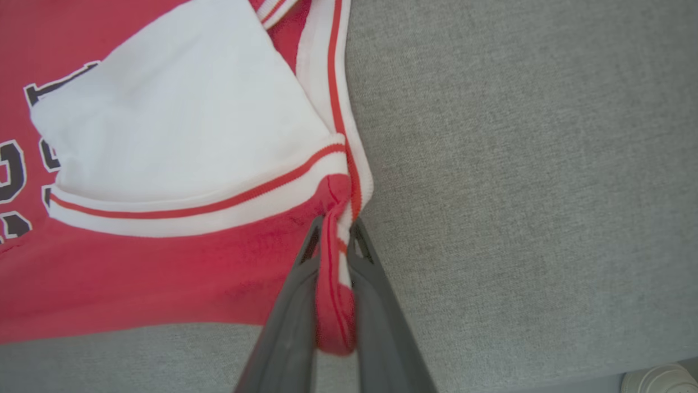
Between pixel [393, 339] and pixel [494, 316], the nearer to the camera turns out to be pixel [393, 339].
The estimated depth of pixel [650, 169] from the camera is 0.120 m.
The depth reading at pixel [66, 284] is 0.146 m.
